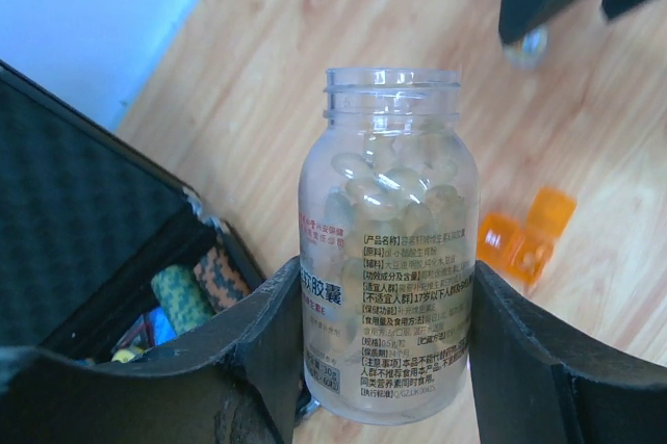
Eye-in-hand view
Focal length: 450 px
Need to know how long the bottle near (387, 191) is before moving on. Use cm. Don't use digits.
Nine centimetres

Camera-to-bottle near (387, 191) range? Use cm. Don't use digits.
Eleven centimetres

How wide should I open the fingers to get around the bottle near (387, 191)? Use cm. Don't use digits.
Five centimetres

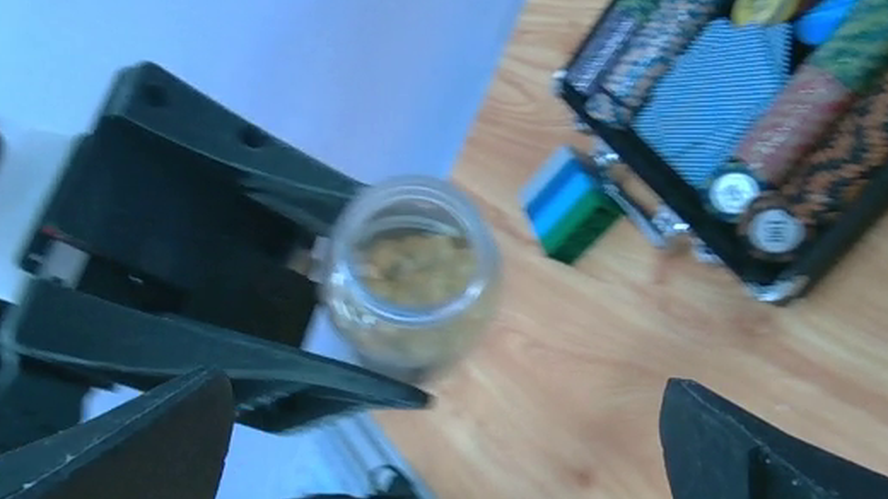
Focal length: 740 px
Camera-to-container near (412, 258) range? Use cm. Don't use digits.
Twenty-one centimetres

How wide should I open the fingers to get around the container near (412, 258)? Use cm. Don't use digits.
Five centimetres

